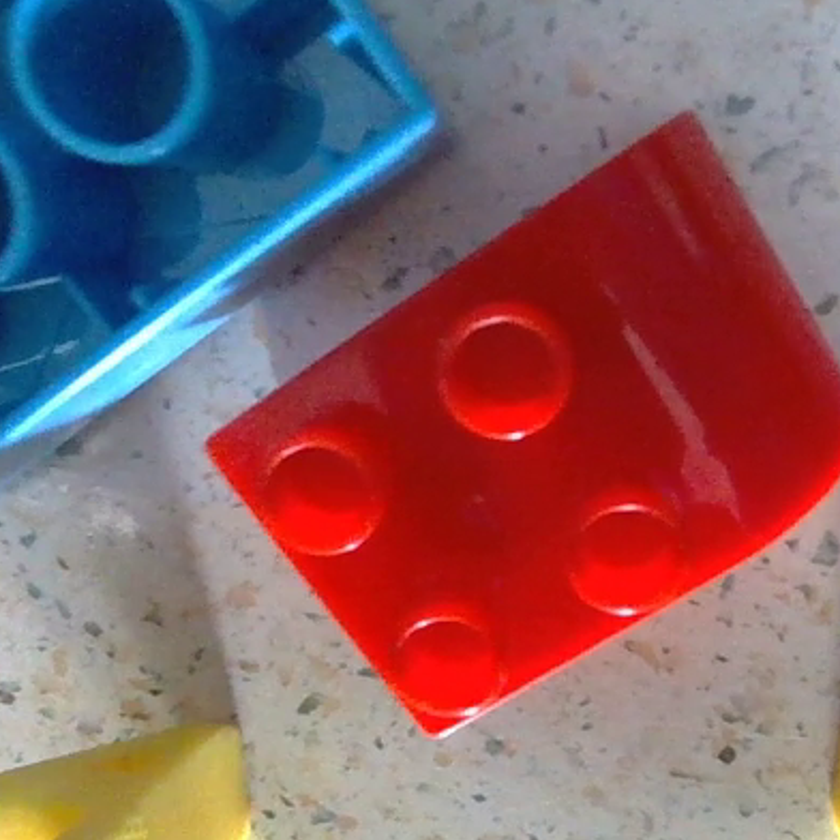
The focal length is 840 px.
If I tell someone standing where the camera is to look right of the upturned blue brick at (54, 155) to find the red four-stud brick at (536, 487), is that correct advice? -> Yes
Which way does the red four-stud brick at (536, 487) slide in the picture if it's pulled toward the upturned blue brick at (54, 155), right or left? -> Left
